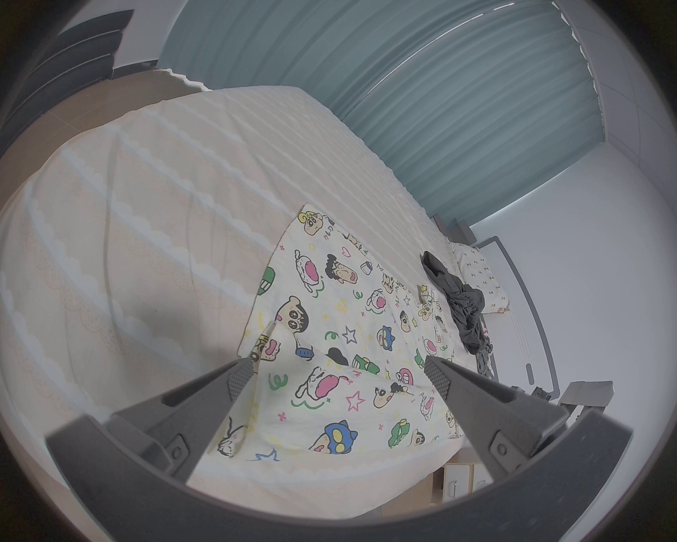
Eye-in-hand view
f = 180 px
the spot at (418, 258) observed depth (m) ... 0.627
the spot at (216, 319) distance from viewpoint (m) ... 0.143
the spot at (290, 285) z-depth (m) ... 0.213
